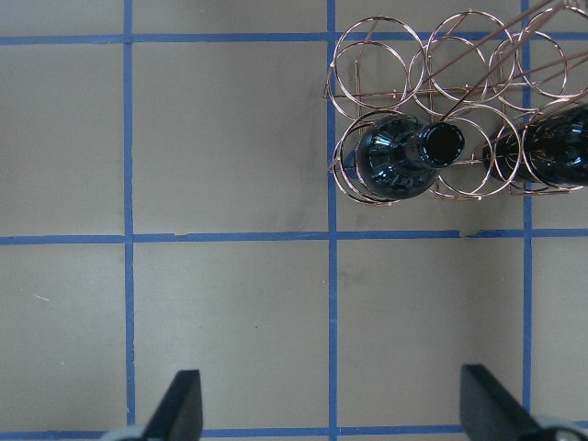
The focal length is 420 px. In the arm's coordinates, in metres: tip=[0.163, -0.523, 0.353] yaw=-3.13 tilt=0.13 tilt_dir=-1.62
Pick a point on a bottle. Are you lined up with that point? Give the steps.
Bottle: pixel (402, 152)
Where the gripper would land: (305, 279)
Gap right in the picture ≈ 0.068 m
Gap up in the picture ≈ 0.112 m
Picture right, in the arm's axes = (cos(yaw), sin(yaw)) = (cos(-3.13), sin(-3.13)) = (-1.000, -0.012)
Picture up, in the arm's axes = (-sin(yaw), cos(yaw)) = (0.012, -1.000)
Move = gap right · picture right + gap up · picture up = 0.068 · (-1.000, -0.012) + 0.112 · (0.012, -1.000) = (-0.067, -0.113) m
Goal = tip + move = (0.163, -0.523) + (-0.067, -0.113) = (0.096, -0.636) m
Length of the move = √((-0.067)² + (-0.113)²) = 0.131 m
Lined up (within 0.02 m)? 0.131 ≥ 0.02, so no
